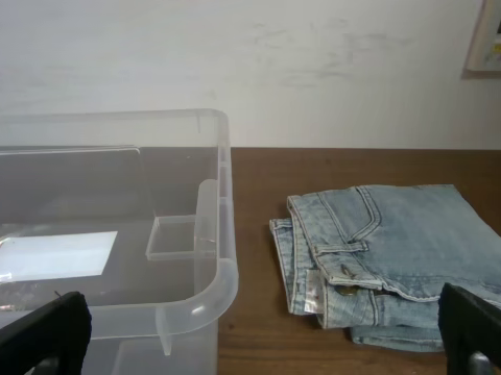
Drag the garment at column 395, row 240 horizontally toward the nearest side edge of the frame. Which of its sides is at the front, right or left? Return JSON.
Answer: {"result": "right"}
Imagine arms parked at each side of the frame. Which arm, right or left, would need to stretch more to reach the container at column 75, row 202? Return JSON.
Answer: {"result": "right"}
